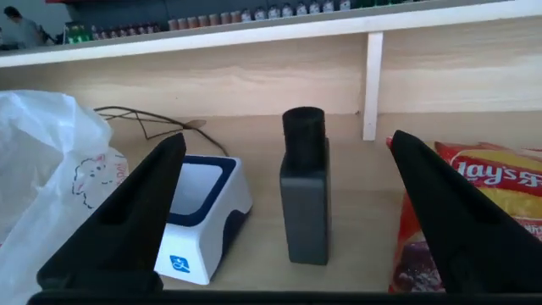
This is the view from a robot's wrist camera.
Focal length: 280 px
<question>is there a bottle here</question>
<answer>yes</answer>
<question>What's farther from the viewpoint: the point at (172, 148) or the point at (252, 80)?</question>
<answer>The point at (252, 80) is further.</answer>
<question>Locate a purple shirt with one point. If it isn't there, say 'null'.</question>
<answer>null</answer>
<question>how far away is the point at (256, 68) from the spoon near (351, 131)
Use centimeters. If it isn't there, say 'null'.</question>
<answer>null</answer>
